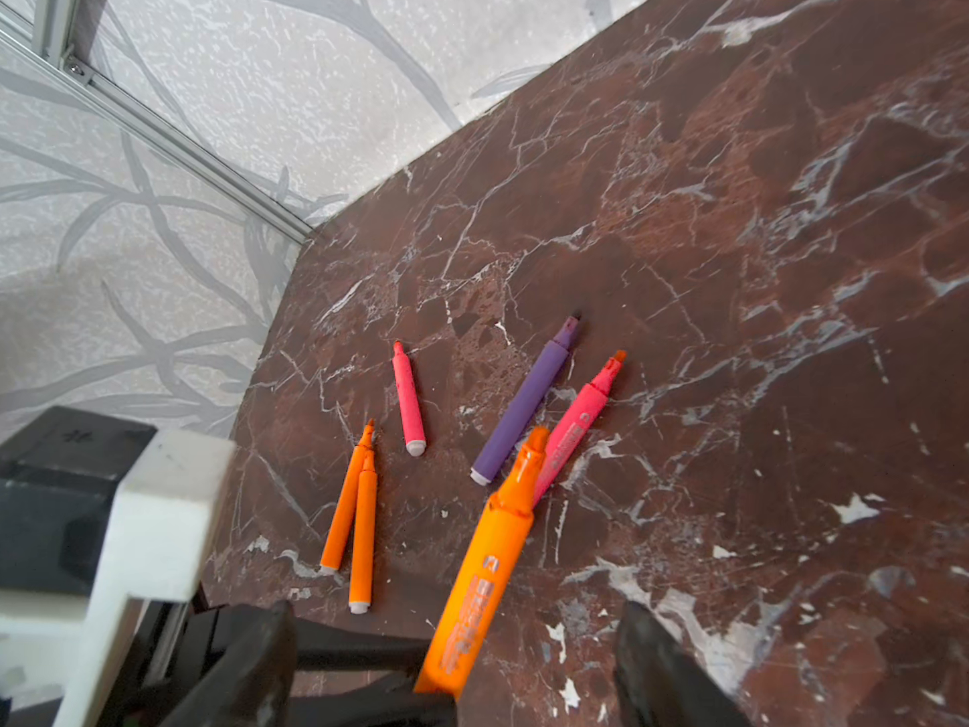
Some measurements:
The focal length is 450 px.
### If the aim is to nudge the red-pink pen @ [594, 394] so it ends up nearer the orange pen @ [330, 561], should the gripper contact the red-pink pen @ [594, 394] on its left or right side from the camera's perspective?
A: right B: left
A

### If the orange pen @ [330, 561] started tipping sideways toward the purple pen @ [522, 408], which side of the orange pen @ [330, 561], right or left as the camera sees it, would need a brace?
A: left B: right
B

### Is the statement 'the red-pink pen @ [594, 394] is to the right of the gripper, as the camera sees it' false or true?
A: true B: false
A

